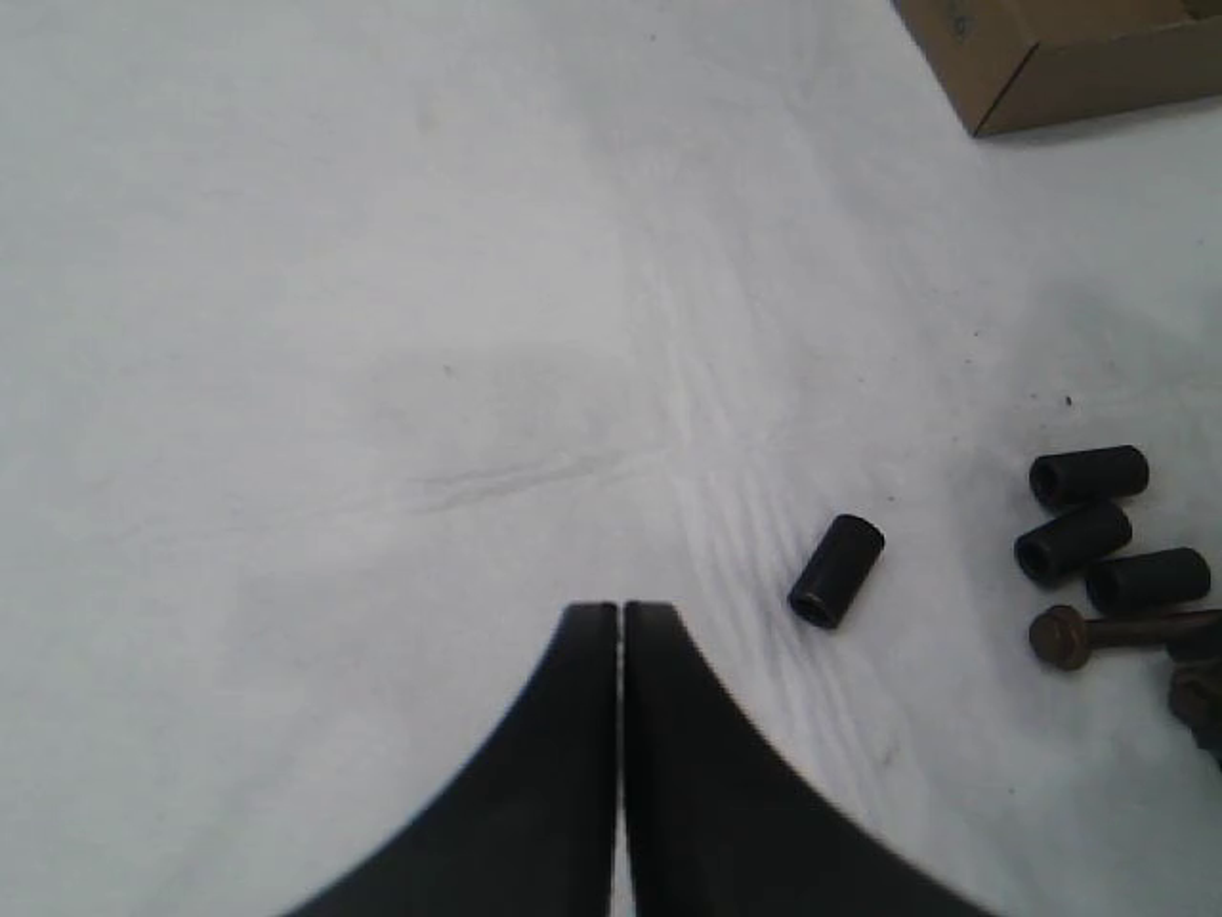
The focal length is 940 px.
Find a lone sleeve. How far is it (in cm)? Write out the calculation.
Location: (837, 570)
Edge pixels: (807, 619), (866, 521)
Size in the image = √((866 − 807)² + (619 − 521)²) = 114 px
Real size ≈ 3.6 cm
Depth = focal length × real size / size in the image = 940 × 3.6 / 114 = 29.7 cm
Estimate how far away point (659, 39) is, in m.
0.40
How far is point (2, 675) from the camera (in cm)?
26.4
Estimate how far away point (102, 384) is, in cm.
30.4
